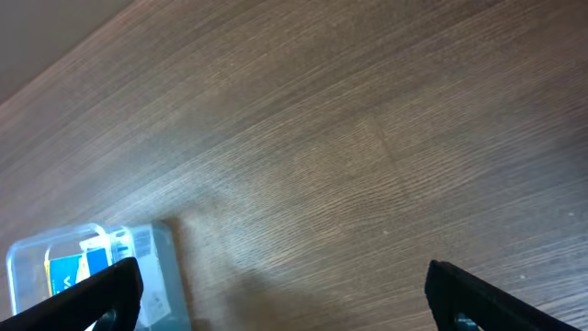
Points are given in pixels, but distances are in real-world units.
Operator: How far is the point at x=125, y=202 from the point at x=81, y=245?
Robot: 8.7 centimetres or so.
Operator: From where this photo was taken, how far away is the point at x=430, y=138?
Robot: I'd estimate 28.9 centimetres.
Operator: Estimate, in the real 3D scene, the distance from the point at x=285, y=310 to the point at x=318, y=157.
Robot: Around 16.6 centimetres, point to point.
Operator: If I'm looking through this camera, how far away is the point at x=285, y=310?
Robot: Maybe 31.6 centimetres.
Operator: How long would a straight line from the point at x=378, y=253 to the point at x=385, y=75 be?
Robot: My estimate is 17.9 centimetres.
